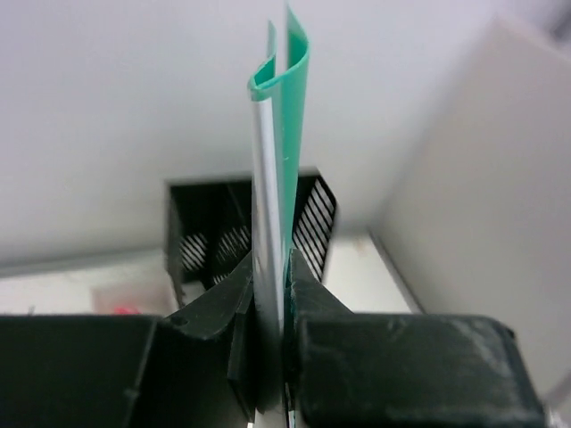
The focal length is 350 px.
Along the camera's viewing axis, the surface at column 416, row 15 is 0.57 metres out.
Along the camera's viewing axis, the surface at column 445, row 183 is 0.76 metres out.
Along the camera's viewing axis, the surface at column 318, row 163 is 0.73 metres out.
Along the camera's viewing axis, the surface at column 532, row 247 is 0.61 metres out.
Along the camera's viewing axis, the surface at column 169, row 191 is 0.48 metres out.
